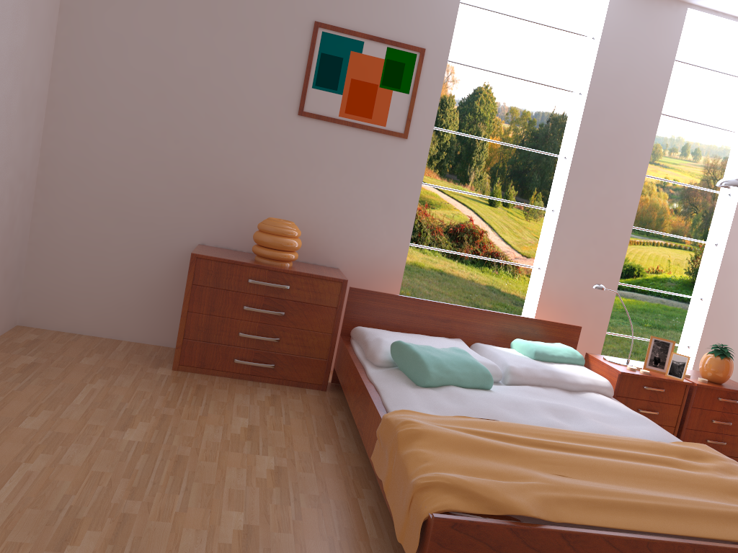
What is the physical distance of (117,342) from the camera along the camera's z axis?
3.58 metres

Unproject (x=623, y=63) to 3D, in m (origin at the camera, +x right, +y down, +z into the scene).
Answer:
(1.54, -1.29, 3.87)

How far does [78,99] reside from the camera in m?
3.40

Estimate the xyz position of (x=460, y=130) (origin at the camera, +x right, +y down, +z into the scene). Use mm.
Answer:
(840, -1345, 5888)

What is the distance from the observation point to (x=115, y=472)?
7.07ft

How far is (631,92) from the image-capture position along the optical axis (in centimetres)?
391

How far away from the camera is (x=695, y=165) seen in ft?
19.3

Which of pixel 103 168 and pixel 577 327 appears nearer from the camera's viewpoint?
pixel 103 168

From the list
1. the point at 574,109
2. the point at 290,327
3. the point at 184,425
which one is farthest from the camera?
the point at 574,109

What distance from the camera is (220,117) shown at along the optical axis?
3530 mm

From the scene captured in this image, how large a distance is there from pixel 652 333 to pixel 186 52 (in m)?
4.84

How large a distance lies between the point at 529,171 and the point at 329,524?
4.60m

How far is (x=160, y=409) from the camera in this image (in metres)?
2.76

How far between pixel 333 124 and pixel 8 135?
1630 millimetres

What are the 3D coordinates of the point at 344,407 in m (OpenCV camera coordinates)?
(-0.13, 0.67, 3.26)

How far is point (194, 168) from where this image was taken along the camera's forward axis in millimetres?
3551

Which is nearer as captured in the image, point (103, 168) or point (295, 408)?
point (295, 408)

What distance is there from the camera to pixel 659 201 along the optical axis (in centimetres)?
595

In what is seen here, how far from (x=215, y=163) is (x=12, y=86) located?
3.40 ft

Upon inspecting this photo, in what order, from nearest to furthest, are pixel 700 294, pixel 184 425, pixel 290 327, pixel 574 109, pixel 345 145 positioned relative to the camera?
1. pixel 184 425
2. pixel 290 327
3. pixel 345 145
4. pixel 574 109
5. pixel 700 294

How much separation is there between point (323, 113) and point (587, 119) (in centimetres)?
161

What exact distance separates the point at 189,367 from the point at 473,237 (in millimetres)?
3448

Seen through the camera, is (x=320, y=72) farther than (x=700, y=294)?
No
